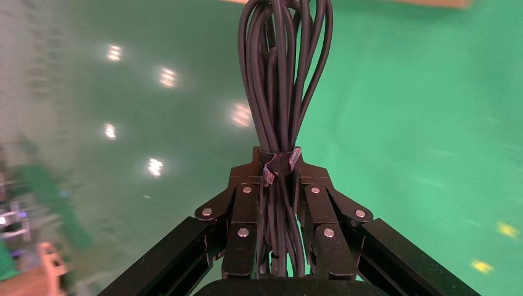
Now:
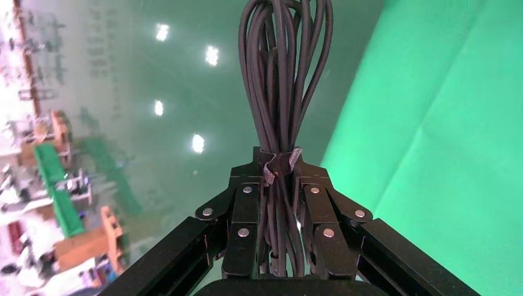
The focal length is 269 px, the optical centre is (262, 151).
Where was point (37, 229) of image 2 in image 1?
out of view
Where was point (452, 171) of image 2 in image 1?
[344, 174]
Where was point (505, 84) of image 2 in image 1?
[374, 95]
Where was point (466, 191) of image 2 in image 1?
[356, 192]
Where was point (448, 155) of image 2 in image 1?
[339, 160]
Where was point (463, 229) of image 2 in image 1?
hidden
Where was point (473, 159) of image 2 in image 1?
[359, 162]
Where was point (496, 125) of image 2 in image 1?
[372, 131]
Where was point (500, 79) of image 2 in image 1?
[370, 90]
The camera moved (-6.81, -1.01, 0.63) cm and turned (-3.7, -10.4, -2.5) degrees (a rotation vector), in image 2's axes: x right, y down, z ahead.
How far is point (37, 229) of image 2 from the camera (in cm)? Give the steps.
In image 1: out of view, so can't triangulate
Depth by eye ≈ 280.2 cm
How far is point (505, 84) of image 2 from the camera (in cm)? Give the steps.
In image 1: (374, 95)
Lens distortion: small
With the camera's turn undone = (374, 95) rotated by (3.7, 10.4, 2.5) degrees = (442, 76)
Shift in x = 442 - 505 = -63 px
Pixels from centre = 442 - 262 = 180 px
Depth = (focal length * move right - pixels from centre * move ahead) / shift = (269 * (-6.81) - 180 * 0.63) / (-63) = (-1831.89 - 113.4) / (-63) = -1945.29 / (-63) = 30.9 cm
